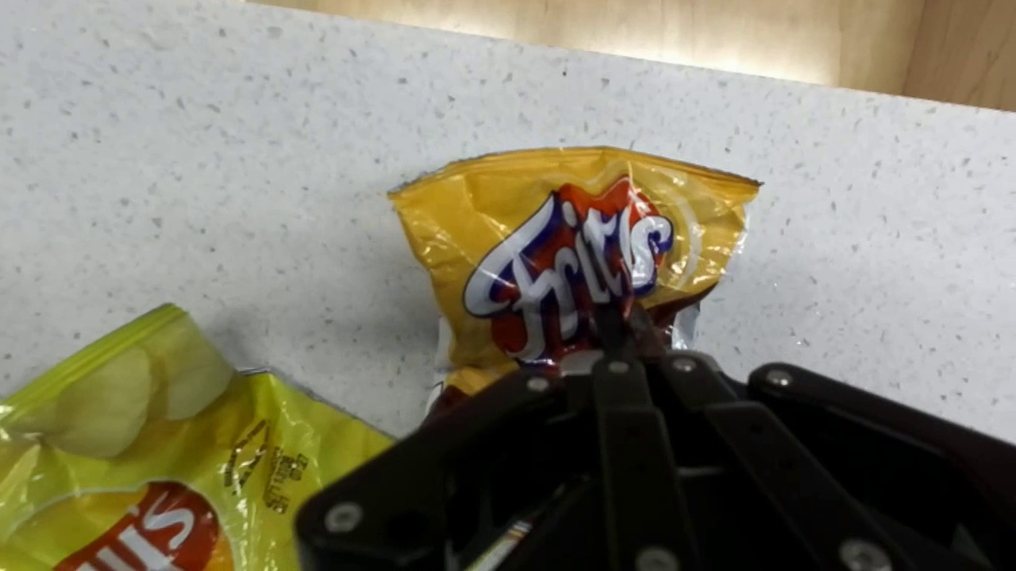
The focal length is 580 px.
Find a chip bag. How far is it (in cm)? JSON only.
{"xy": [556, 231], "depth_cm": 16.1}
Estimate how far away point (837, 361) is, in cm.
20.8
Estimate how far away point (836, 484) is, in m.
0.084
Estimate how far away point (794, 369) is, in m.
0.122
